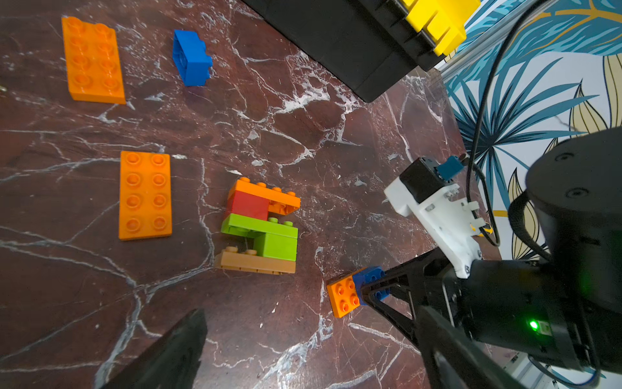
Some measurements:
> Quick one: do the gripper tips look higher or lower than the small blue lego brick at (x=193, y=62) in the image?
In the image, the gripper tips appear lower than the small blue lego brick at (x=193, y=62).
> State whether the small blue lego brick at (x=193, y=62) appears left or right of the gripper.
left
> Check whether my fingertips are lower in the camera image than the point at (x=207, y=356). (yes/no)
No.
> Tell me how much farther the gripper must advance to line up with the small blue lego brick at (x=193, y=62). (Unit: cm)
16.7 cm from the fingertips.
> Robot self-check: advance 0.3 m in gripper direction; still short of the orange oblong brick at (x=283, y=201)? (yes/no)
No
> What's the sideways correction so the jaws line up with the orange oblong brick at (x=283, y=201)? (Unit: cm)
Roughly 2.5 cm left.
